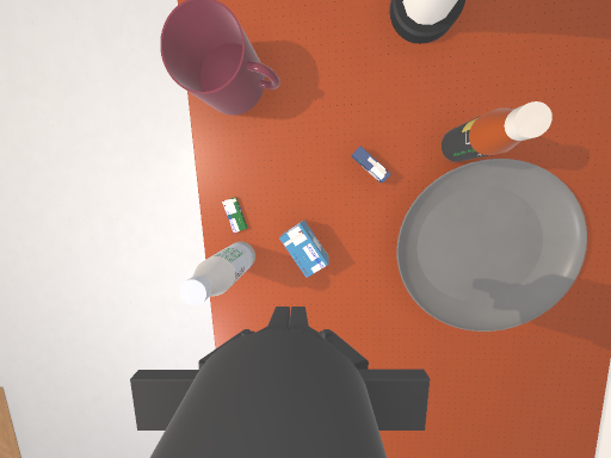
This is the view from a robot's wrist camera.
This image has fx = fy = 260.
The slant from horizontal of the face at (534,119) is 0 degrees.
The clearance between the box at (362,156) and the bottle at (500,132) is 75 millimetres.
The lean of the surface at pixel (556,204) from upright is 60 degrees.
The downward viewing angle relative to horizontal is 79 degrees.
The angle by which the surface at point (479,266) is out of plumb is 90 degrees.
